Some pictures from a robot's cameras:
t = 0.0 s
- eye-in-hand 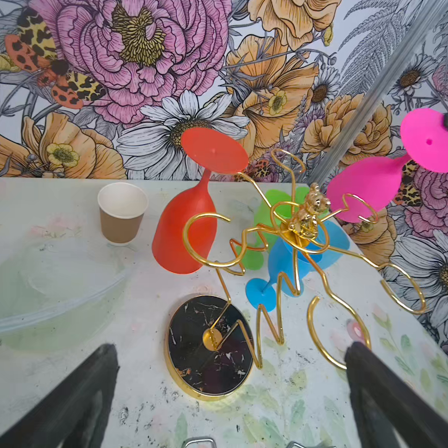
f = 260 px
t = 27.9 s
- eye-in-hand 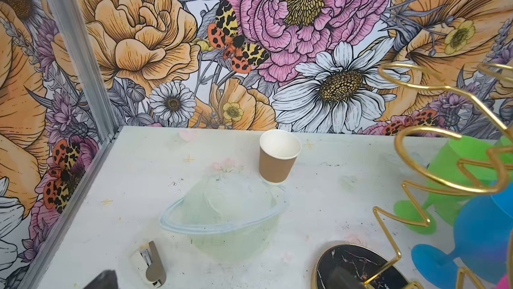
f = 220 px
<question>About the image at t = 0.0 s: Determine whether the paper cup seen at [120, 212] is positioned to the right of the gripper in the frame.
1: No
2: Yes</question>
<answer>1</answer>
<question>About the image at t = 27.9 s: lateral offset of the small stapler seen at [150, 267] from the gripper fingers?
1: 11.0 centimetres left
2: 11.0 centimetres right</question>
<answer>1</answer>
